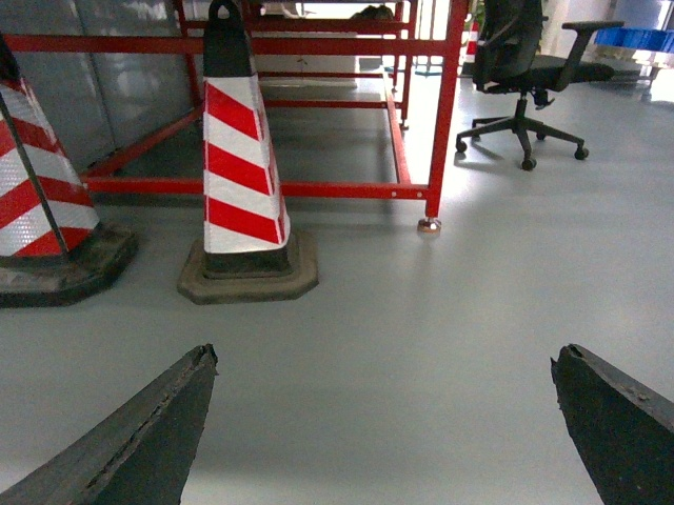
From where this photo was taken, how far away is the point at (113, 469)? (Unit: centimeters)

The depth is 6.8 centimeters.

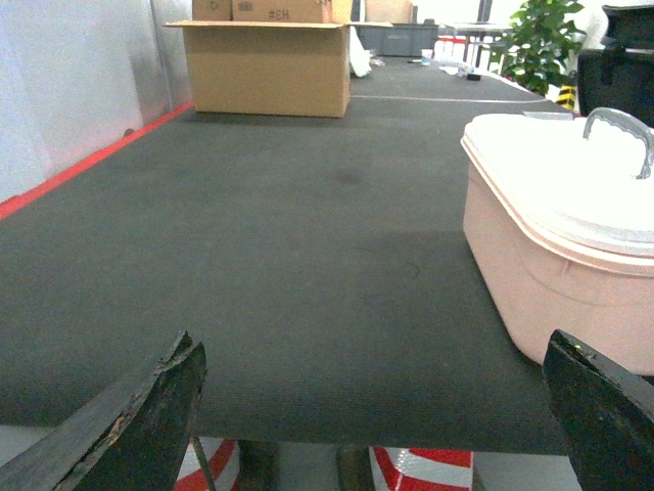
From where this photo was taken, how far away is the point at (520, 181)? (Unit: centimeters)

The depth is 35.7 centimeters.

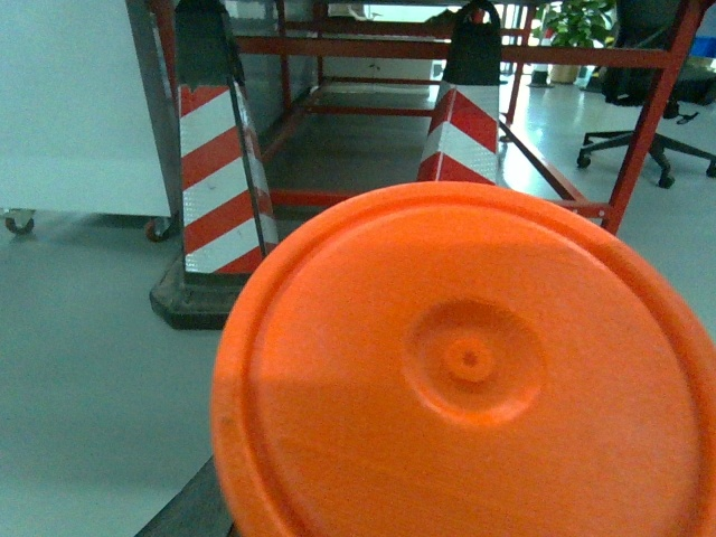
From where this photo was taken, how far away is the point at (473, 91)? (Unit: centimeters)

The depth is 92.6 centimeters.

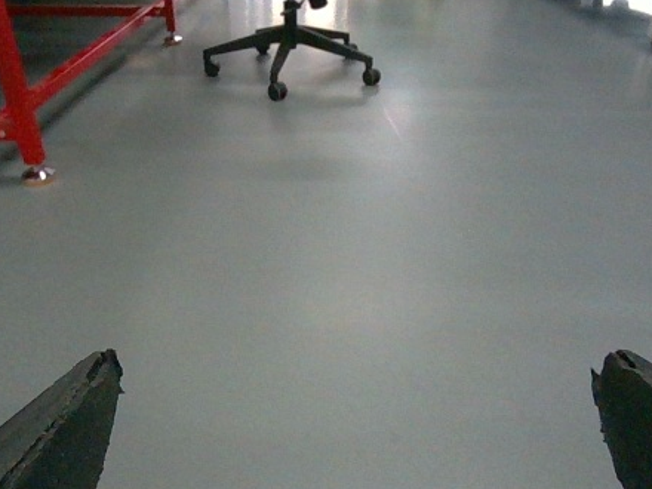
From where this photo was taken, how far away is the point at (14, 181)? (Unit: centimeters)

The depth is 143.8 centimeters.

